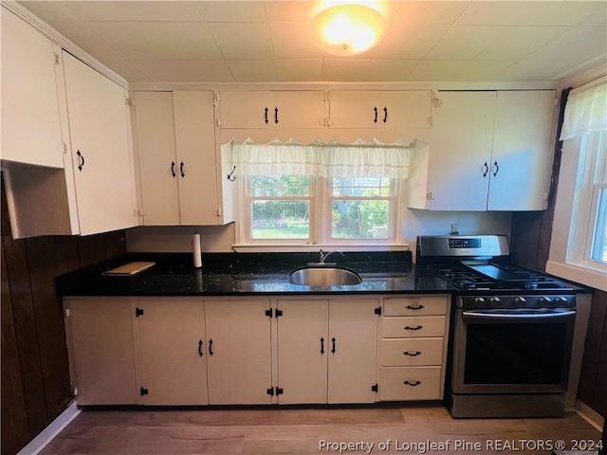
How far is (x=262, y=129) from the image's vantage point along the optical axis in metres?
2.04

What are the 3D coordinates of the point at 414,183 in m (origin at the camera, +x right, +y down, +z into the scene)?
(0.97, -0.39, 2.34)

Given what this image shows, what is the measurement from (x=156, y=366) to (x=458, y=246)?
2.55 meters

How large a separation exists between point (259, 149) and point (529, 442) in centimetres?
275

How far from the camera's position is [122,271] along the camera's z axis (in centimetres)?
207

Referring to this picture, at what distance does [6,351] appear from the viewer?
4.57 feet

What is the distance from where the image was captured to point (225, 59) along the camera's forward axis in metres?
1.66

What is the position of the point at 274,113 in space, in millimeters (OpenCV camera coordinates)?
(-219, -864, 2025)

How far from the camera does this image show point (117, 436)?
1676mm

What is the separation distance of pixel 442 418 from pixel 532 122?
2.26 metres

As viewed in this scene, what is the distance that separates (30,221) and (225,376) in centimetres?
150

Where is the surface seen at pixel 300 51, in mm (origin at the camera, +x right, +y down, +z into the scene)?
(-19, -1031, 1568)

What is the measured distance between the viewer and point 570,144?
1.92 meters

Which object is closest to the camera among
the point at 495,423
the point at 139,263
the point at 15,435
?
the point at 15,435

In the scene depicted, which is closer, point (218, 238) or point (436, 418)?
point (436, 418)

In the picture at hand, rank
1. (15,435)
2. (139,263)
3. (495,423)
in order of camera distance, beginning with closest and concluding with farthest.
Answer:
1. (15,435)
2. (495,423)
3. (139,263)

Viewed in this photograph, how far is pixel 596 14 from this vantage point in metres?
1.25

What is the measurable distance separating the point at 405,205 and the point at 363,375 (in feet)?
4.82

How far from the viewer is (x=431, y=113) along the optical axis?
6.73 ft

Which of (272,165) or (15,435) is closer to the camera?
(15,435)

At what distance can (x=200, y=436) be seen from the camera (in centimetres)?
168

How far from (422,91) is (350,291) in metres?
1.59

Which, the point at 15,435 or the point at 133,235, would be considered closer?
the point at 15,435
